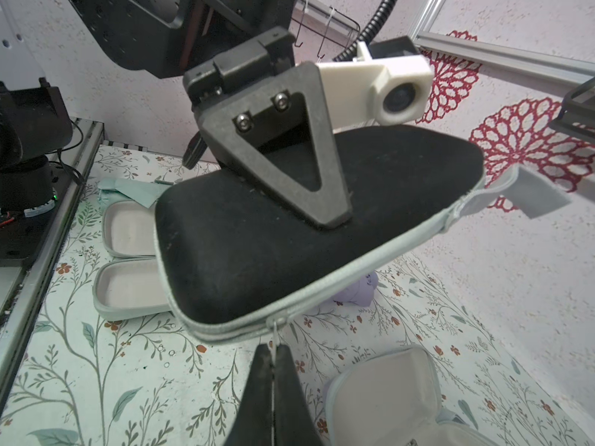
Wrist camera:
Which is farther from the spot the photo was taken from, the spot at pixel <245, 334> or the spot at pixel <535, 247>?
The spot at pixel <535, 247>
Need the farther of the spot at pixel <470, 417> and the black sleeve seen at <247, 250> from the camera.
The spot at pixel <470, 417>
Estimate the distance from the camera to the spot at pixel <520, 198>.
16.2 centimeters
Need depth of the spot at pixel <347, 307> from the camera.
42.1 centimeters
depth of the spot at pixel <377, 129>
15.3 centimeters
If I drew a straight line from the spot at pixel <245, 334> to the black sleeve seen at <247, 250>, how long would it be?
3.0 centimeters
